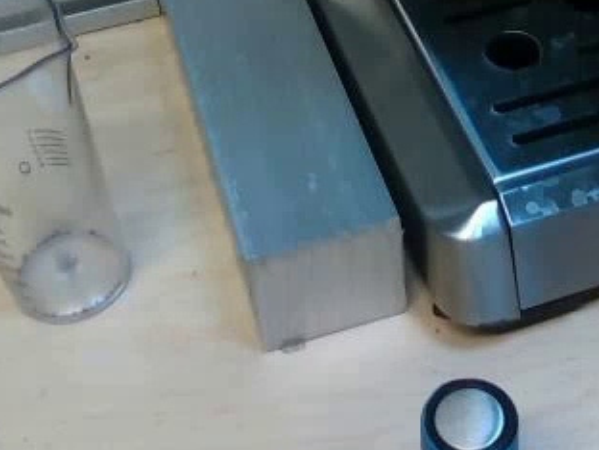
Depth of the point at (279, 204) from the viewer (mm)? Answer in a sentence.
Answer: From where the picture was taken, the point at (279, 204) is about 373 mm away.
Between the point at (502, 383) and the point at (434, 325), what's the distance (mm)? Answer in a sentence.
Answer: Taking depth into account, the point at (502, 383) and the point at (434, 325) are 32 mm apart.
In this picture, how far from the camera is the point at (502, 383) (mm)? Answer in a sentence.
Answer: The depth at the point at (502, 383) is 379 mm.
